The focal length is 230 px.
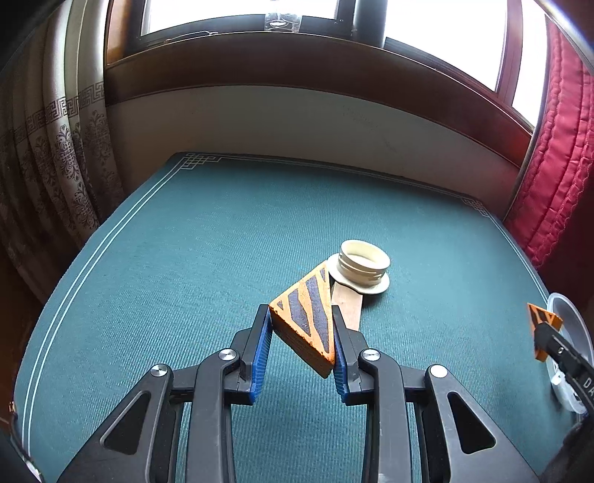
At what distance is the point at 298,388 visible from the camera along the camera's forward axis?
0.14 m

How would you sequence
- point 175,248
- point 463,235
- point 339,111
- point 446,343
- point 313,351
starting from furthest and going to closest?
point 339,111
point 463,235
point 175,248
point 446,343
point 313,351

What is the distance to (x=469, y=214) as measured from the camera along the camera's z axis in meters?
0.38

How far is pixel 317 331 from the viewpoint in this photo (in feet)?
0.31

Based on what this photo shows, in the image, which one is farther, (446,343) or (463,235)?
(463,235)

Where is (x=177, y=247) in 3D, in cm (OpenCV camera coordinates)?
(-13.3, -0.5, 22.8)

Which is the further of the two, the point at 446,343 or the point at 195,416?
the point at 446,343

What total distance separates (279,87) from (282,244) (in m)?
0.31

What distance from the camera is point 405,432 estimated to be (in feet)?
0.13

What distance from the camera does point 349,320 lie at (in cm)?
17.3

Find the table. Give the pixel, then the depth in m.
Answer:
(186, 241), 0.237 m

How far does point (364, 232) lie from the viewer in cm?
28.5

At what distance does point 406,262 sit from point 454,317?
0.289 ft

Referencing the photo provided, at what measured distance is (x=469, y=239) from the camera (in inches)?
12.30

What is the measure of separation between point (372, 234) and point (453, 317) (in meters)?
0.15

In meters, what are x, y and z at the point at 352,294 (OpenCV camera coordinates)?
(0.048, 0.037, 0.192)

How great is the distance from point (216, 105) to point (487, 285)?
21.94 inches

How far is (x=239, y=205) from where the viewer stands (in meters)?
0.30

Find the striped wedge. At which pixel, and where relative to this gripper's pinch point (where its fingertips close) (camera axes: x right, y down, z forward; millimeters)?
(306, 315), offset (5, -6, -31)
